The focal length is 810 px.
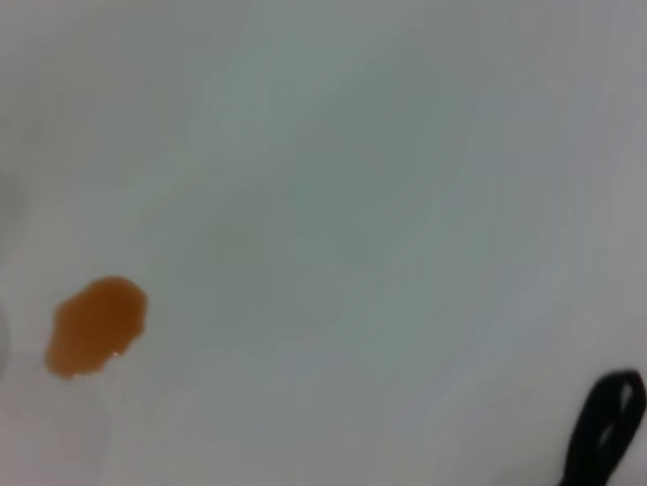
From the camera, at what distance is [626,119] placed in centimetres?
35.4

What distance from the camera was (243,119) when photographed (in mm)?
376

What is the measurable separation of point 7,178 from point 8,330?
0.075m

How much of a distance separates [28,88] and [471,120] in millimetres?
212

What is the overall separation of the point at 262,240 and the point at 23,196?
0.114 m

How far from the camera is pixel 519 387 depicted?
0.310 m

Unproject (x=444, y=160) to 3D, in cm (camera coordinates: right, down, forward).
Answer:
(5.3, -3.6, 35.7)

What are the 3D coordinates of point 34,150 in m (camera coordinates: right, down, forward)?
(-0.136, -0.043, 0.378)

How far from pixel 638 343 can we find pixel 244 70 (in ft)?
0.696

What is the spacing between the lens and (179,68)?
39.1cm

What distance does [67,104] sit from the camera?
386mm

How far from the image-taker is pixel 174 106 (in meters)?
0.382

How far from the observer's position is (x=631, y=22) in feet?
1.233

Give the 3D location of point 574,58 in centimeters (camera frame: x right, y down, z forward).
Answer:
(11.3, -8.3, 37.0)

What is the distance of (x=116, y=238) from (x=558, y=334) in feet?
0.624

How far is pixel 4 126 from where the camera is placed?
1.260ft

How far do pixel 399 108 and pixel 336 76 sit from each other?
0.114ft

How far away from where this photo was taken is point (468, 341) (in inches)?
12.57
